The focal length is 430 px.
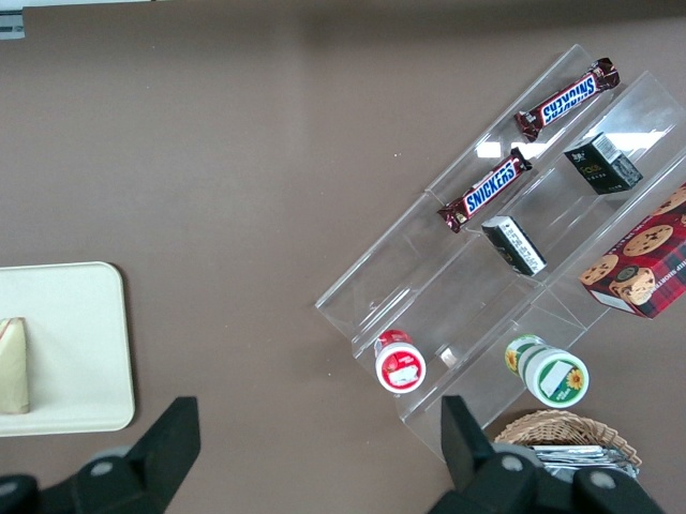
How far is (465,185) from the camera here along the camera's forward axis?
60.7 cm

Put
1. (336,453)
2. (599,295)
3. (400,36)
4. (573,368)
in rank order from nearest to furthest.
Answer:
(573,368) < (599,295) < (400,36) < (336,453)

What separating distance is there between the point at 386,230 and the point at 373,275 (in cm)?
6.8

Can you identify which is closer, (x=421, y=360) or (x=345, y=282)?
(x=421, y=360)

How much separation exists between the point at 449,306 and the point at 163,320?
0.418 m

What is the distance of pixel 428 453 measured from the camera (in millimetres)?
647

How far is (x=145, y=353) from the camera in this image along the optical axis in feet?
2.062

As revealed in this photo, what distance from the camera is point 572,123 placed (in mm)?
581

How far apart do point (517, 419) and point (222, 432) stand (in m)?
0.438

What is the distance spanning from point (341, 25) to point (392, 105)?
0.130 m

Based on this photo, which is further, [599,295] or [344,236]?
[344,236]

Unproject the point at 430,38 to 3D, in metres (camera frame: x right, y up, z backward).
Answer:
(0.113, 0.304, -0.600)

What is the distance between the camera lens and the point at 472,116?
1.997ft

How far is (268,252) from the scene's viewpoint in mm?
617

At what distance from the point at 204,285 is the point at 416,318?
0.313 meters

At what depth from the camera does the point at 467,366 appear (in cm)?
51.4

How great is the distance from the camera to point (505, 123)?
60.3cm

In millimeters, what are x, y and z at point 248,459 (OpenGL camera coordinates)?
(-152, -310, -641)

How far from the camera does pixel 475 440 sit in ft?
0.364

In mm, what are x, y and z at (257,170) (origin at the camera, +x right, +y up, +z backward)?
(-131, 119, -608)

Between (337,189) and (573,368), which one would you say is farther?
(337,189)

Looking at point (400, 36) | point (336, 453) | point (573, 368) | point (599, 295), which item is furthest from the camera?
point (336, 453)

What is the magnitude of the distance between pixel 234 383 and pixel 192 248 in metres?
0.209
